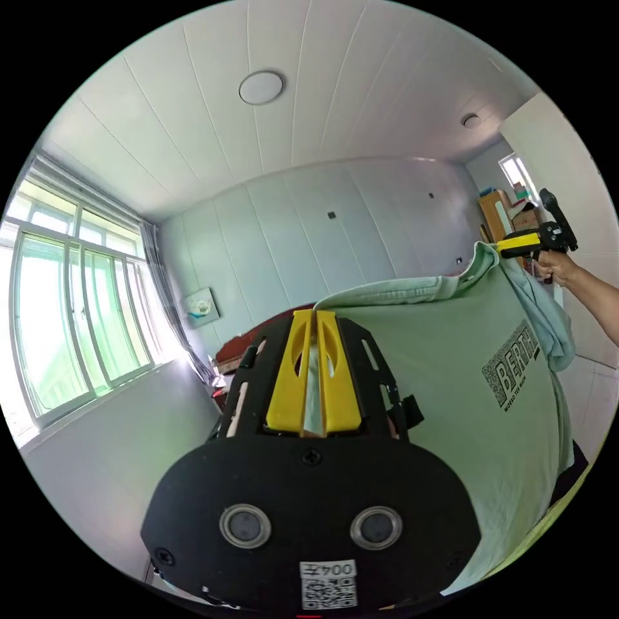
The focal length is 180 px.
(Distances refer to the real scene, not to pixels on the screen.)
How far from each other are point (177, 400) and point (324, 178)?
350.7 cm

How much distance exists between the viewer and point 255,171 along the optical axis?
1977 millimetres

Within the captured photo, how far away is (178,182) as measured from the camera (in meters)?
1.525

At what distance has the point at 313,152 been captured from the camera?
193.1cm

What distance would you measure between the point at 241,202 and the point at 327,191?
3.994 ft

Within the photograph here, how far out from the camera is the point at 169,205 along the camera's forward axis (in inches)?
70.44

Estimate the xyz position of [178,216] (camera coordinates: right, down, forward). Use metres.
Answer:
(-1.991, -1.476, 2.035)

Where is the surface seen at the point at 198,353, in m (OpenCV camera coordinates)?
(-1.571, 0.517, 2.216)

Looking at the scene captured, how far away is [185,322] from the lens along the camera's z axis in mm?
2139

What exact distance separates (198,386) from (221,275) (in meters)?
1.555

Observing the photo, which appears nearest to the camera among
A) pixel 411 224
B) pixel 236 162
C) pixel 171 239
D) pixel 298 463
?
pixel 298 463

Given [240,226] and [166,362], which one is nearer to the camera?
[166,362]

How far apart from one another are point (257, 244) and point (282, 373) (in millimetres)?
2436

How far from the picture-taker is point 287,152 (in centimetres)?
180.5

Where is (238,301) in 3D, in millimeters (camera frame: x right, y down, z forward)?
(-951, -184, 2234)

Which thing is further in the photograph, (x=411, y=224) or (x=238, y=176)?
(x=411, y=224)

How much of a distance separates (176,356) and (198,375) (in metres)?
0.421

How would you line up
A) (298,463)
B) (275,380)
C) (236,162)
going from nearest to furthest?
(298,463) → (275,380) → (236,162)

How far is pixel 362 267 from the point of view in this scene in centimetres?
237.0

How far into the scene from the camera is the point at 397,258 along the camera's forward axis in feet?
7.939

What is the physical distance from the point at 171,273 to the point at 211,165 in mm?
1540

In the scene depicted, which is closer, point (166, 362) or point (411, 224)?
point (166, 362)

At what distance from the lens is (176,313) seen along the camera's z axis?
6.700 ft
